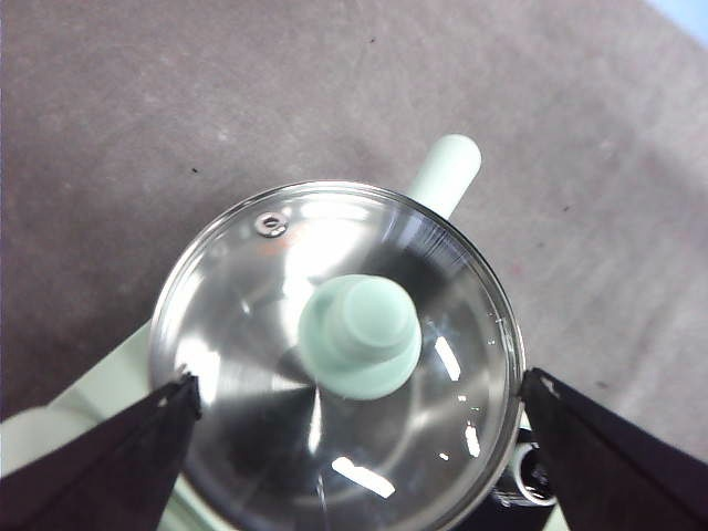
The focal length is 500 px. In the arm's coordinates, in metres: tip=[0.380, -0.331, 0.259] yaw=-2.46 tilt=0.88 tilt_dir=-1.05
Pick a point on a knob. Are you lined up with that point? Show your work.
Knob: at (360, 335)
Spot straight below the gripper: (320, 449)
Gap right in the image ≈ 0.005 m
Gap up in the image ≈ 0.028 m
Image right, in the arm's axes = (cos(yaw), sin(yaw)) = (cos(-2.46), sin(-2.46)) = (-0.777, -0.630)
Image up, in the arm's axes = (-sin(yaw), cos(yaw)) = (0.630, -0.777)
Move = gap right · image right + gap up · image up = 0.005 · (-0.777, -0.630) + 0.028 · (0.630, -0.777) = (0.014, -0.025) m
Target = tip + move = (0.380, -0.331) + (0.014, -0.025) = (0.394, -0.356) m
Length of the move = √(0.014² + (-0.025)²) = 0.029 m
Lined up (within 0.02 m)? 0.029 ≥ 0.02, so no
